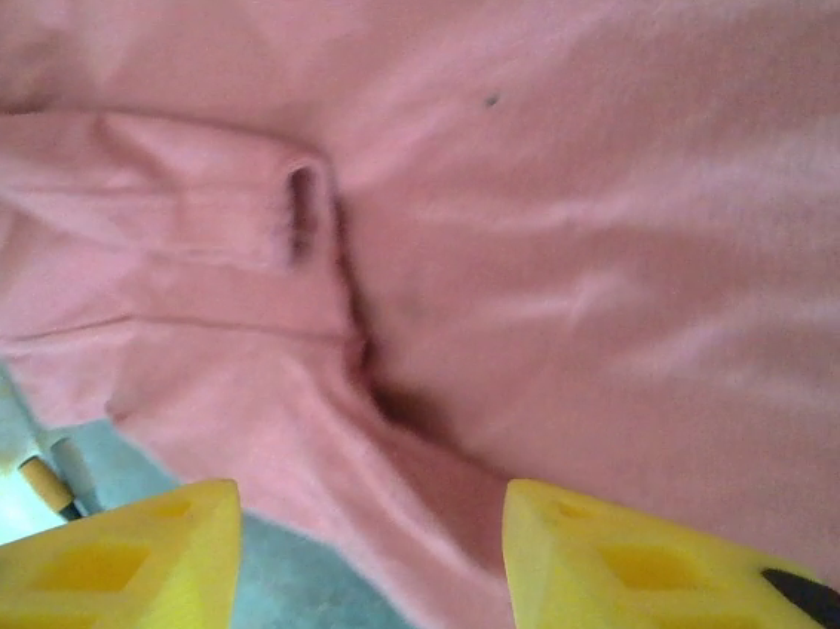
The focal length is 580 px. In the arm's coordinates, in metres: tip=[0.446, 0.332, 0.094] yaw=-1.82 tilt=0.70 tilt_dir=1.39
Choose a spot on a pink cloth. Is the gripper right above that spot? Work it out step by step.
Pink cloth: at (575, 138)
Spot straight below the gripper: (563, 324)
Error right in the image ≈ -0.004 m
Error up in the image ≈ 0.044 m
Image right, in the arm's axes = (cos(yaw), sin(yaw)) = (cos(-1.82), sin(-1.82)) = (-0.247, -0.969)
Image up, in the arm's axes = (-sin(yaw), cos(yaw)) = (0.969, -0.247)
Move = error right · image right + error up · image up = -0.004 · (-0.247, -0.969) + 0.044 · (0.969, -0.247) = (0.044, -0.007) m
New position = tip + move = (0.446, 0.332) + (0.044, -0.007) = (0.490, 0.325) m
Length of the move = √(0.044² + (-0.007)²) = 0.045 m
Lined up (within 0.02 m)? 0.045 ≥ 0.02, so no
